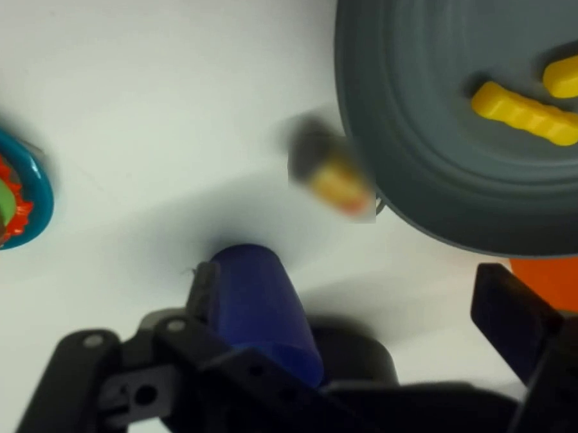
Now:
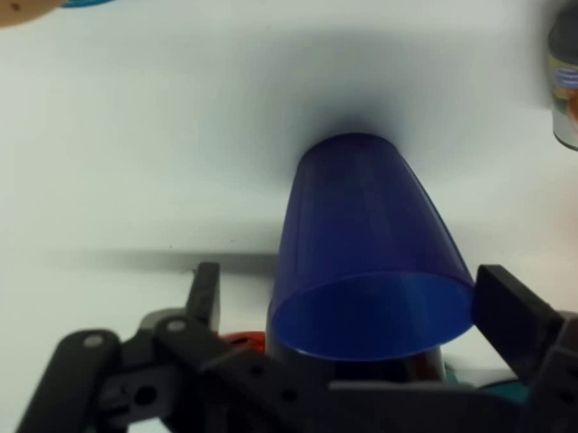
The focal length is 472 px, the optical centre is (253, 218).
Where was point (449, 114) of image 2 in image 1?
[280, 218]
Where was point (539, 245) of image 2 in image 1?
[439, 272]
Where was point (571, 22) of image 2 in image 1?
[295, 156]
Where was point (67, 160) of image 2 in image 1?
[68, 318]
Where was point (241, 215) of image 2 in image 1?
hidden
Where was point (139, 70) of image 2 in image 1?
[78, 258]
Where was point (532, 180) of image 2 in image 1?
[382, 234]
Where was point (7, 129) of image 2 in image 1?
[25, 311]
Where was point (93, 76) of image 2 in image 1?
[55, 269]
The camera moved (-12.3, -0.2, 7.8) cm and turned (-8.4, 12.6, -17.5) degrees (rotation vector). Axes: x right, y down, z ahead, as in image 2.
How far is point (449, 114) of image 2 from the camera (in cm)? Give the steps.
Match in image 1: (280, 218)
Lens distortion: small
Corrected for the turn = (280, 218) rotated by (8.4, -12.6, 17.5) degrees = (186, 141)
Shift in x = 186 - 449 = -263 px
Pixels from centre = 186 - 253 = -67 px
Depth = (focal length * move right - pixels from centre * move ahead) / shift = (472 * (-12.3) - (-67) * 7.8) / (-263) = (-5805.6 - (-522.6)) / (-263) = -5283 / (-263) = 20.1 cm
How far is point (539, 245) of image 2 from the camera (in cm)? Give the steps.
Match in image 1: (439, 272)
Lens distortion: small
Corrected for the turn = (439, 272) rotated by (8.4, -12.6, 17.5) degrees = (314, 237)
Shift in x = 314 - 539 = -225 px
Pixels from centre = 314 - 253 = 61 px
Depth = (focal length * move right - pixels from centre * move ahead) / shift = (472 * (-12.3) - 61 * 7.8) / (-225) = (-5805.6 - 475.8) / (-225) = -6281.4 / (-225) = 27.9 cm
